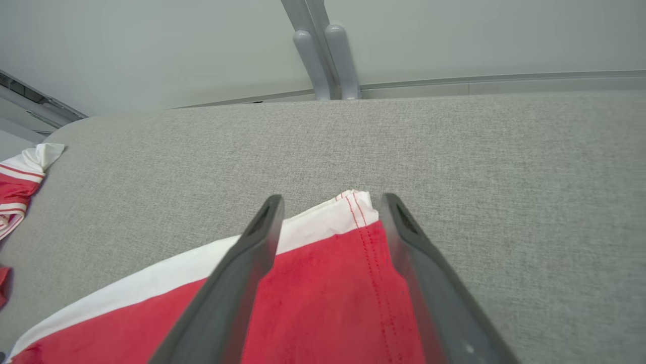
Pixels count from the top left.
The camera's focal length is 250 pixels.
Depth to the point at (108,182), please. Measure in centimeters. Answer: 28 cm or so.
What's the spatial distance between the point at (578,115) and the point at (129,57), in centimeters? Answer: About 87 cm apart.
From where this photo was taken, how far away is the point at (117,223), in centimeters? Answer: That's 25 cm.
Range to the point at (480,207), in centimeters? Answer: The camera is 16 cm from the point at (480,207).
What's the range from the camera to the point at (578,115), in centimeters? Answer: 17 cm or so.
Estimate how far from the lens the point at (268,70) is. Measure in centimeters. Answer: That's 60 cm.
31 cm — is the point at (129,57) closer than that to the camera? Answer: no
